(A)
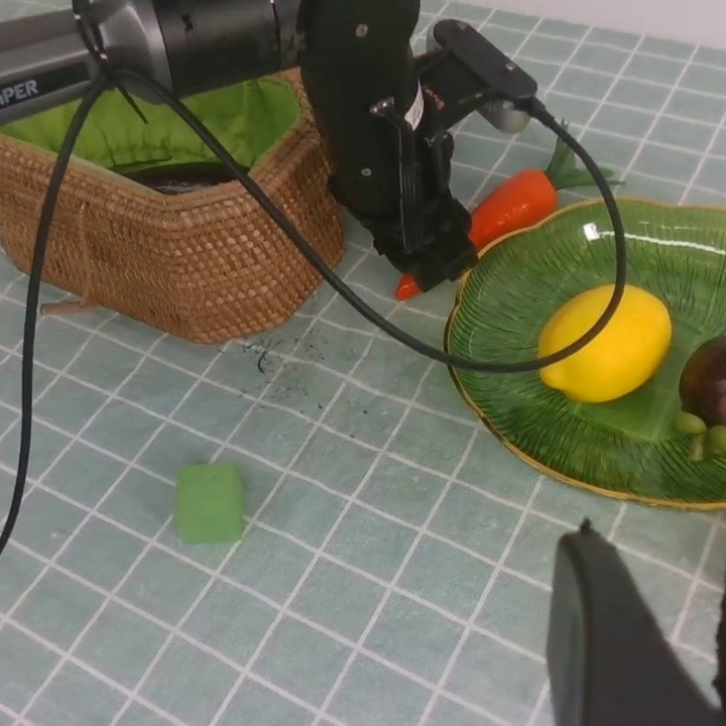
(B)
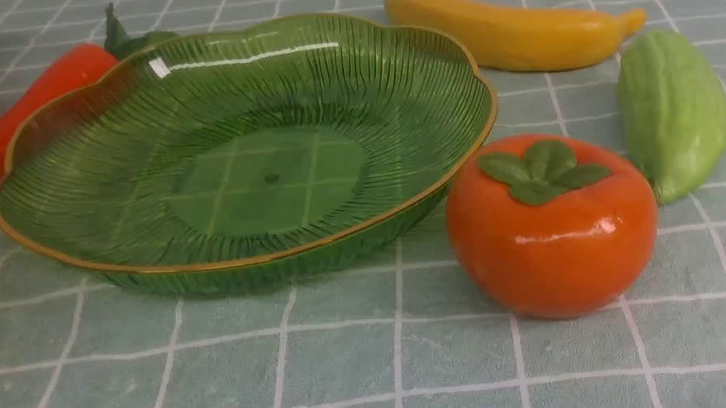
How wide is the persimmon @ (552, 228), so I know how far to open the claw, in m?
0.084
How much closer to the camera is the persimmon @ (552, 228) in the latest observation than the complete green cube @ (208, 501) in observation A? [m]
0.262
